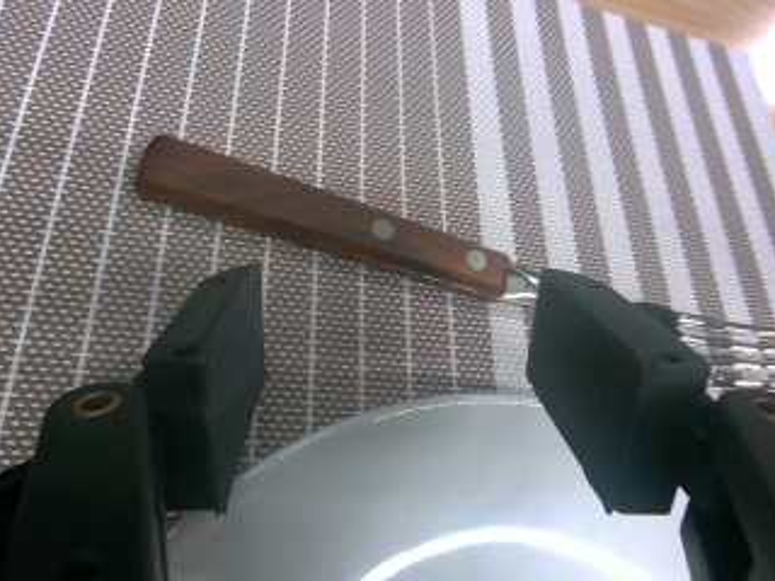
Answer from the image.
I need the width of the wooden handle located at (194, 180). Use cm.
1.4 cm

Depth estimate for the wooden handle located at (194, 180), please.
Options: 6.0 cm | 26.9 cm | 2.9 cm | 12.7 cm
12.7 cm

Quick question, how long is the wooden handle located at (194, 180)?
Options: 9.7 cm | 2.4 cm | 4.8 cm | 1.2 cm
9.7 cm

depth from camera for the placemat located at (555, 129)
Options: 18.3 cm | 32.9 cm | 10.2 cm
18.3 cm

